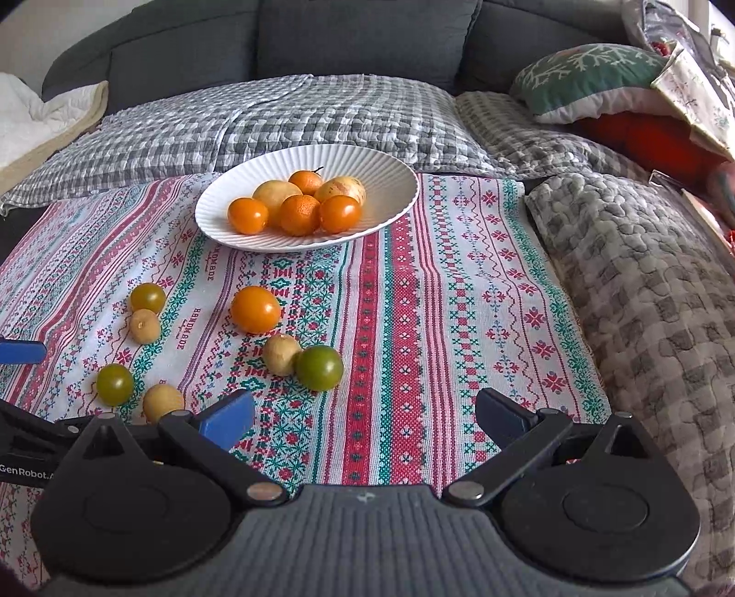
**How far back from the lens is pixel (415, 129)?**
0.39 m

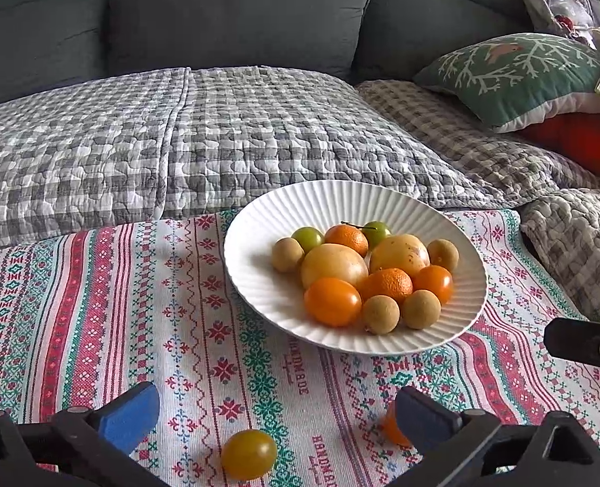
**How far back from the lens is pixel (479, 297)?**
0.27 m

